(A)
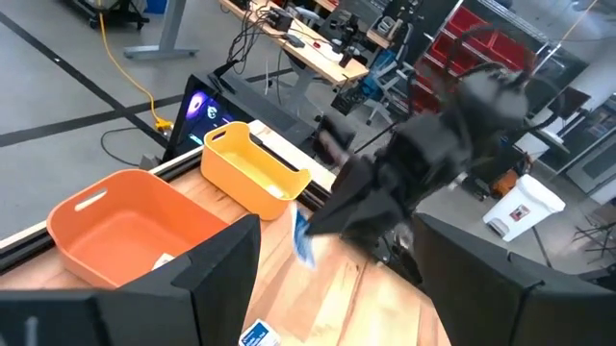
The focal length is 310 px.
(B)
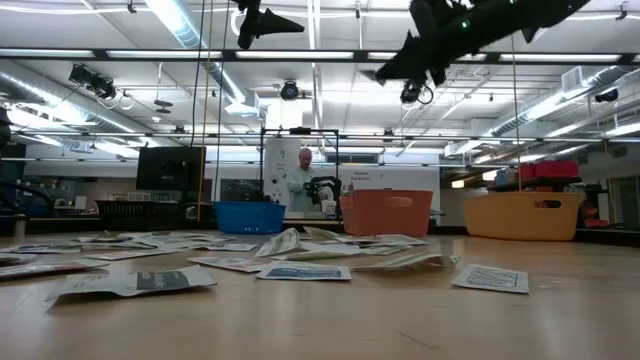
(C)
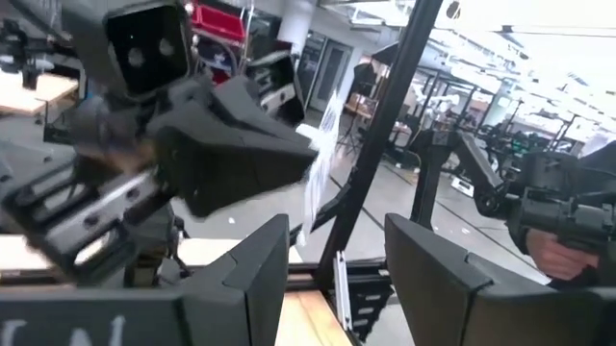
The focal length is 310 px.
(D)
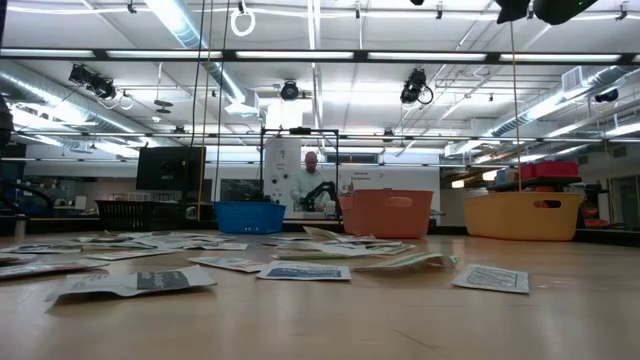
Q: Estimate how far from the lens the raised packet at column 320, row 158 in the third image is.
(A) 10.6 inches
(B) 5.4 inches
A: B
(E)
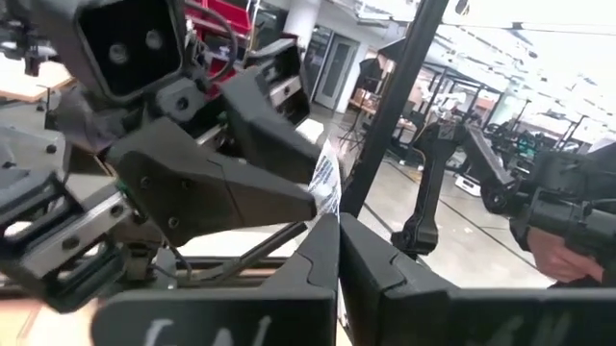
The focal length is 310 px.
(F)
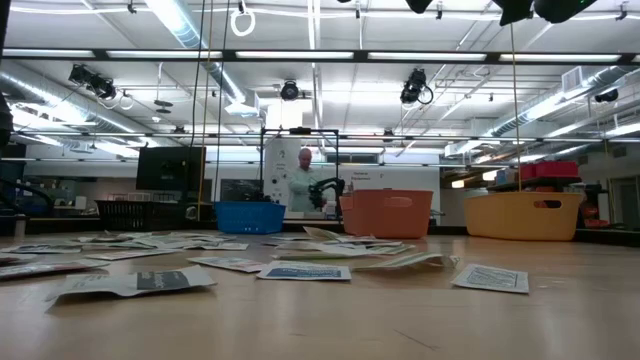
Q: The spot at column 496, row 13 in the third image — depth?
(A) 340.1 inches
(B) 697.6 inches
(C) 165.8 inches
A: C
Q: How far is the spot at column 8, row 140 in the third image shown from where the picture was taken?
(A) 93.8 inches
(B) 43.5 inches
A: A
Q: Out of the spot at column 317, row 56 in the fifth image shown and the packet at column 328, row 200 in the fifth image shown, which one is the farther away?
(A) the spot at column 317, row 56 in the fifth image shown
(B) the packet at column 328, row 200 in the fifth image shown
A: A
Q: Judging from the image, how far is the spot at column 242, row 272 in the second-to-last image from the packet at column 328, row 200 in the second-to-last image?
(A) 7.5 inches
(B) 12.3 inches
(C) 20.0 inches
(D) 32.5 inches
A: C
